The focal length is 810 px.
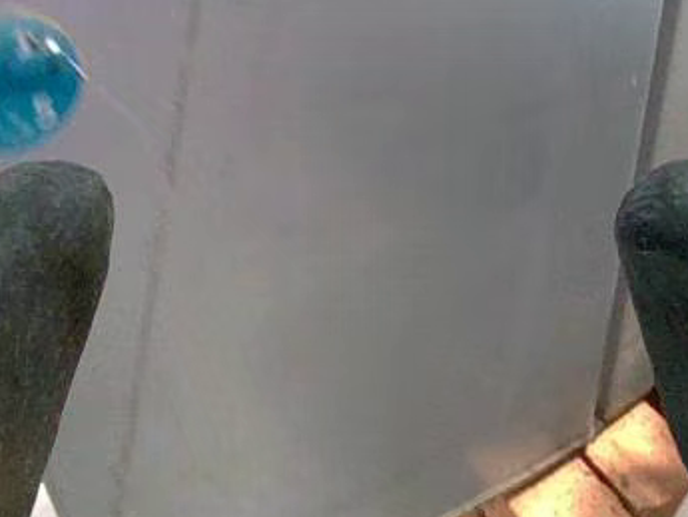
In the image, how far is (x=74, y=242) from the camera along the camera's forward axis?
3.40 inches

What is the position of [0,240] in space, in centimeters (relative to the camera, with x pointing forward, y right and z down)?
(7.4, -3.2, -0.2)

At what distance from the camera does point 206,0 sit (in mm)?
319

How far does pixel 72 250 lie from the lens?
0.086 m

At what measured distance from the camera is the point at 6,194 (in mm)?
82

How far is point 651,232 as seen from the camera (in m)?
0.093

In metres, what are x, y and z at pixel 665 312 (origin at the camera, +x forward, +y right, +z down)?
(0.093, 0.036, 0.006)

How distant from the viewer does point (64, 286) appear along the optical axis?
0.275 feet

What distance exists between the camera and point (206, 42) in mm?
329

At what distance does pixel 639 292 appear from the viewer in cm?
9.9

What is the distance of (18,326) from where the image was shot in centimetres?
7.2

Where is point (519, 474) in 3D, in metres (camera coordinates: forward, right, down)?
(0.715, 0.146, 0.180)
